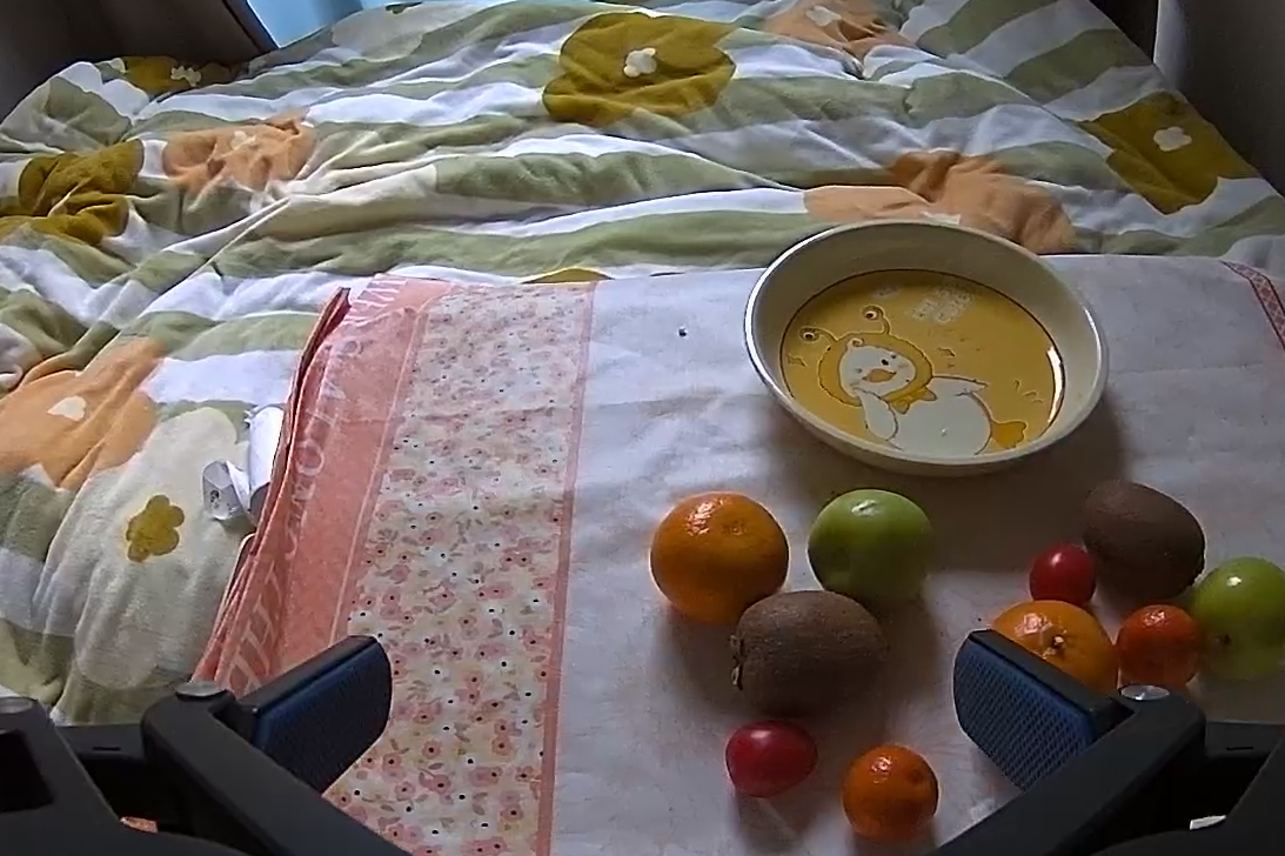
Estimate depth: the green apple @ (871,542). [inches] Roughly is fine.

14

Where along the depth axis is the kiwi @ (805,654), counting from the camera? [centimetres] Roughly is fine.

34

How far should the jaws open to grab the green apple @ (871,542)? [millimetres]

53

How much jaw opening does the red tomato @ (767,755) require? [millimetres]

36

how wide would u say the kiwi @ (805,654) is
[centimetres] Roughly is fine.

6

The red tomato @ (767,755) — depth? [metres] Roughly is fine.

0.32

